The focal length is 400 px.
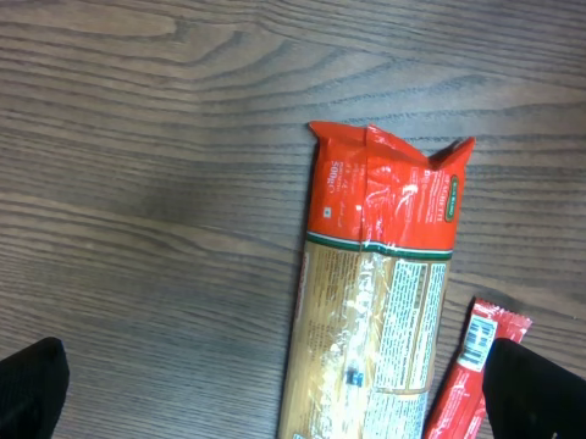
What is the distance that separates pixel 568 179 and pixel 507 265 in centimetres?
6.3

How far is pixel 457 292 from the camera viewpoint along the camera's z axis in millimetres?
254

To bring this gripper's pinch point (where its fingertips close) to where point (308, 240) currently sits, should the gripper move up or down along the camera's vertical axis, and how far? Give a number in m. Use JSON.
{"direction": "up", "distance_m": 0.022}

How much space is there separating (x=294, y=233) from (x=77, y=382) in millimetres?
176

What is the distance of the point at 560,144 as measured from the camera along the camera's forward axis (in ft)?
0.806

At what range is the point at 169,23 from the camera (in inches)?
9.06

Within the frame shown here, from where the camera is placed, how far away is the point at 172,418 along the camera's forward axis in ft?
0.848

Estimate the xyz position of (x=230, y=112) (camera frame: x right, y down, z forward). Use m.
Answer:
(-0.038, -0.064, 0.237)

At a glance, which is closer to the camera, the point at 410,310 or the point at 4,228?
the point at 410,310

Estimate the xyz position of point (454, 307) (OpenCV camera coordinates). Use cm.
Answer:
(10.1, 5.6, 25.5)

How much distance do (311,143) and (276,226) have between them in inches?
2.16

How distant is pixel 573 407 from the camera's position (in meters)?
0.063

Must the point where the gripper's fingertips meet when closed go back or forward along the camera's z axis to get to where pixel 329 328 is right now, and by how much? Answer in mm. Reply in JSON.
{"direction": "forward", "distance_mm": 127}

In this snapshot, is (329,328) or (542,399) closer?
(542,399)

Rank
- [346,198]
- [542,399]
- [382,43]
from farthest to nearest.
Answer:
[382,43], [346,198], [542,399]

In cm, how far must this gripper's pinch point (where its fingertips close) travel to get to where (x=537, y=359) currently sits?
5.6

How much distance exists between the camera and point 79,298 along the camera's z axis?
9.73 inches

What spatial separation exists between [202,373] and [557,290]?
232 mm

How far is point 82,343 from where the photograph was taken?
25.1 cm

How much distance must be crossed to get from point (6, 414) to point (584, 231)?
0.297m

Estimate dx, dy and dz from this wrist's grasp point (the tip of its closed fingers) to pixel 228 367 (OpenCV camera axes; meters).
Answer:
(-0.036, 0.063, 0.160)

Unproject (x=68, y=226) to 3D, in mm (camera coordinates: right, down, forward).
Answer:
(-142, 4, 242)

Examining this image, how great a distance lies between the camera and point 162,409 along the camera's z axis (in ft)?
0.845

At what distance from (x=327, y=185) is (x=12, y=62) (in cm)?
20.4

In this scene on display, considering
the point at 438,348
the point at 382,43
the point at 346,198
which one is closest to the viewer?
the point at 346,198

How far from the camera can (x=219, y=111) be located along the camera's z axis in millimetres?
237
